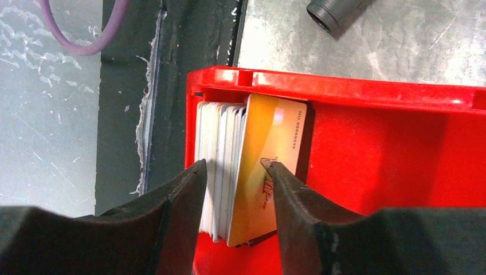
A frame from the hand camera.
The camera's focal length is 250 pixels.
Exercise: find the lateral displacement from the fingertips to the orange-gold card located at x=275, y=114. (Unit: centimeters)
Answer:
For the fingers to line up with the orange-gold card located at x=275, y=114, the hand should shift 2.1 cm right.
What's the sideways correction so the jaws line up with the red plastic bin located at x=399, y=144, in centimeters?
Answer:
For the fingers to line up with the red plastic bin located at x=399, y=144, the hand should shift 10.6 cm right.
